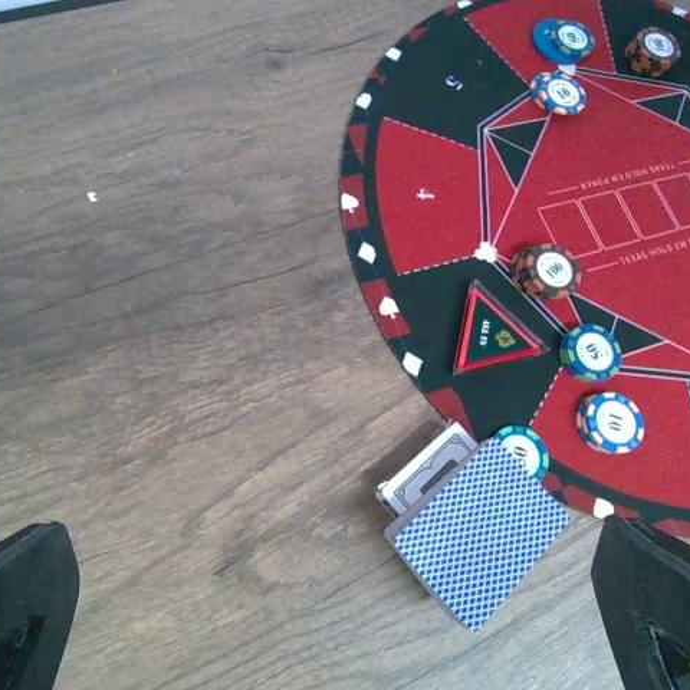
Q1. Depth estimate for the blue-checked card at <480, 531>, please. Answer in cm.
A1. Roughly 30.3 cm

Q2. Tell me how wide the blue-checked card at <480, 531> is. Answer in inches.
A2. Roughly 3.4 in

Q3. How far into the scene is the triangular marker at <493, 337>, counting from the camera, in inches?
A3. Roughly 14.9 in

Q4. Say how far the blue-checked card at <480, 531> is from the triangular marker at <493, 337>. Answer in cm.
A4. Roughly 13.4 cm

